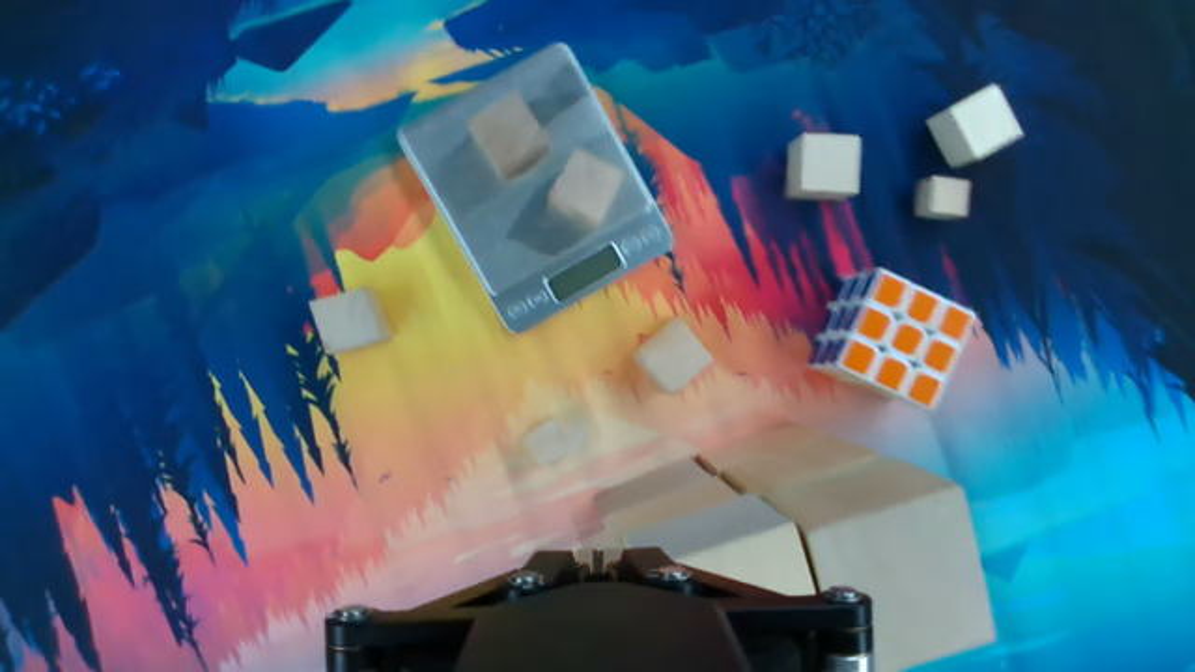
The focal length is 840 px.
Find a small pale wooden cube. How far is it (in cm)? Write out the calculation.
Pixel: (587, 185)
Edges: (570, 217), (600, 161)
Span in the image = √((600 − 570)² + (217 − 161)²) = 64 px
True span ≈ 3.2 cm
Depth = focal length × true span ÷ span in the image = 840 × 3.2 ÷ 64 = 42.0 cm
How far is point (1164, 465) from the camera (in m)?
0.506
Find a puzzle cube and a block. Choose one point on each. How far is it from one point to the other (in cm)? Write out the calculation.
Puzzle cube: pixel (893, 336), depth ≈ 43.4 cm
Block: pixel (973, 127), depth ≈ 46.0 cm
Offset across the image ≈ 12.5 cm
Depth offset = 46.0 − 43.4 = 2.6 cm
Straight-line distance = √(offset across the image² + depth offset²) = √(12.5² + 2.6²) = 12.8 cm
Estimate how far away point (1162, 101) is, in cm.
49.7
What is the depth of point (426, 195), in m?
0.466
